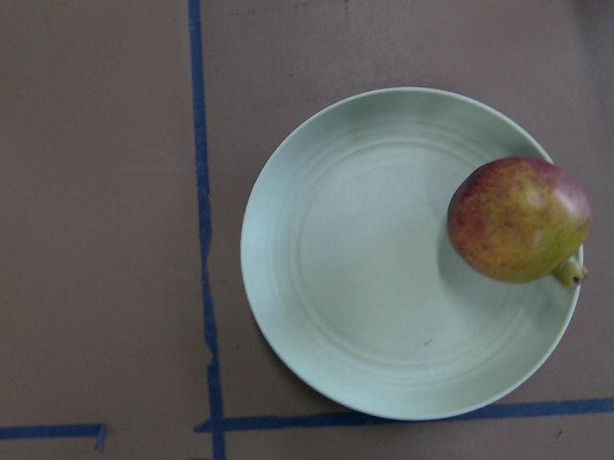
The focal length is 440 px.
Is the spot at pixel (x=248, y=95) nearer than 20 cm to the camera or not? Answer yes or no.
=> No.
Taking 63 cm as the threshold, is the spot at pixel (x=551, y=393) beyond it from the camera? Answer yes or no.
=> No.
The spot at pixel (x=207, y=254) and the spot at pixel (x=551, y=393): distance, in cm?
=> 27.0
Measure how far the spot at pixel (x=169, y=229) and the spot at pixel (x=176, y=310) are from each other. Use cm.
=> 6.4
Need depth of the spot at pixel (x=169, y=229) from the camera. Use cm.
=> 35.3
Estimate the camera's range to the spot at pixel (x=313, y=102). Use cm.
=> 34.8
